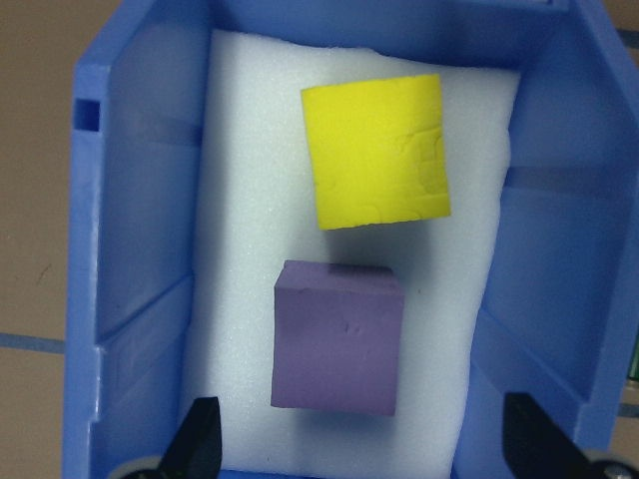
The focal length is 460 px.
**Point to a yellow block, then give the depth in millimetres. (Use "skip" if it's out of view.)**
<376, 151>, 200 mm

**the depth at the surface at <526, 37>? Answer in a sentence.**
Seen from the camera, the surface at <526, 37> lies at a depth of 231 mm.

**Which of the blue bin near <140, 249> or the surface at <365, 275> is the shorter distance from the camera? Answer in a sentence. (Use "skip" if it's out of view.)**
Of the blue bin near <140, 249> and the surface at <365, 275>, the camera is closer to the blue bin near <140, 249>.

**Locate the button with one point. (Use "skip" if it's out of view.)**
skip

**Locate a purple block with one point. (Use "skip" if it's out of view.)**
<338, 336>

